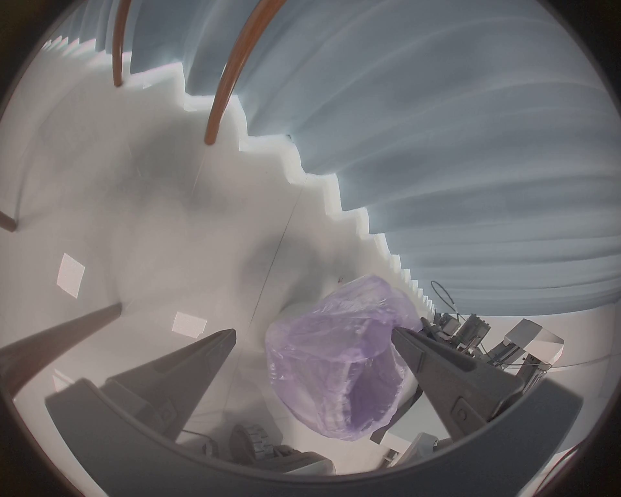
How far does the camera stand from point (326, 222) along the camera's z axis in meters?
0.57

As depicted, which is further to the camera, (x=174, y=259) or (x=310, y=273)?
(x=310, y=273)

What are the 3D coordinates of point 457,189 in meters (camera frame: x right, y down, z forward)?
(0.470, -0.187, 0.408)

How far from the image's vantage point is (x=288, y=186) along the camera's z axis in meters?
0.48

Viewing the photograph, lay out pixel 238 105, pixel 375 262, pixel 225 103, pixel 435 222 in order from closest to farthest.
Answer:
pixel 225 103 → pixel 238 105 → pixel 435 222 → pixel 375 262

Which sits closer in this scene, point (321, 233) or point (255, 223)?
point (255, 223)

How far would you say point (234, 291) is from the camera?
0.36 meters

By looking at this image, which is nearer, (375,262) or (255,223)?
(255,223)

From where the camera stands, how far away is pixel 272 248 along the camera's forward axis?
432 millimetres

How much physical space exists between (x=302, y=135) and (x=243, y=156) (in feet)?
0.57

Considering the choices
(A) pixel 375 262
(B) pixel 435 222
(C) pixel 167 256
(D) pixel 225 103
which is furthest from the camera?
(A) pixel 375 262

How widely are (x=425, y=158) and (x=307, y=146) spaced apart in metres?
0.32

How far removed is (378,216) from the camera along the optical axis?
2.148ft

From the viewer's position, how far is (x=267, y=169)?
0.43 meters

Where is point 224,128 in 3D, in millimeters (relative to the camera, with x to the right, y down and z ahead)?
(-224, -314, 353)

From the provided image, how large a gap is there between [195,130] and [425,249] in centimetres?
93.8

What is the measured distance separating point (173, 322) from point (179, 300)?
0.152 feet

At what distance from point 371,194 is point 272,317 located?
0.46 meters

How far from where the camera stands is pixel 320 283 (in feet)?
1.74

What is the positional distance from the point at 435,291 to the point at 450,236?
772mm

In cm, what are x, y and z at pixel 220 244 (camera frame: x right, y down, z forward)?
(-19.9, -0.9, 34.6)

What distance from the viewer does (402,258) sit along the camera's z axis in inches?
33.62

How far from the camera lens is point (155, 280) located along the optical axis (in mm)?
253
